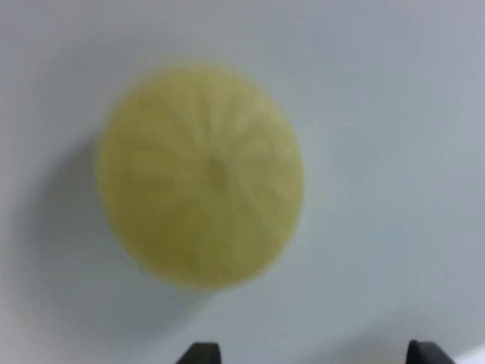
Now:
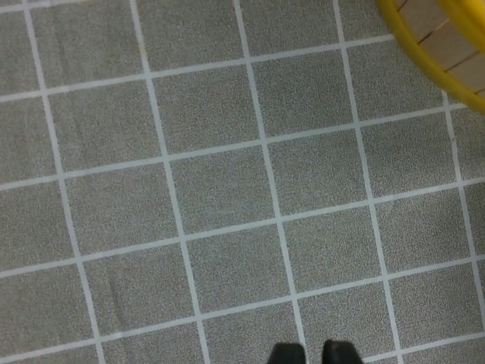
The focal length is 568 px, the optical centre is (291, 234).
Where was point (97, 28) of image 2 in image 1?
out of view
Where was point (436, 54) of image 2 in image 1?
out of view
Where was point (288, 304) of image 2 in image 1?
out of view
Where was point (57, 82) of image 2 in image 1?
out of view
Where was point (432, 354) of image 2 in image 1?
out of view
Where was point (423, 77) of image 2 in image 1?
out of view
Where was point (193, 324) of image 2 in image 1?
out of view
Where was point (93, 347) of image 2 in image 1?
out of view
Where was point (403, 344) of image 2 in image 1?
out of view
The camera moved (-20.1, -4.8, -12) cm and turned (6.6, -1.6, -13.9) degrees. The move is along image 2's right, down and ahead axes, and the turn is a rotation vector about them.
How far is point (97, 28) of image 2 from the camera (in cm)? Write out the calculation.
In image 1: out of view, so can't triangulate
Depth by eye ≈ 27.0 cm
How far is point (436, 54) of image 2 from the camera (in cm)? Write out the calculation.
In image 1: out of view, so can't triangulate
Depth by eye ≈ 26.7 cm
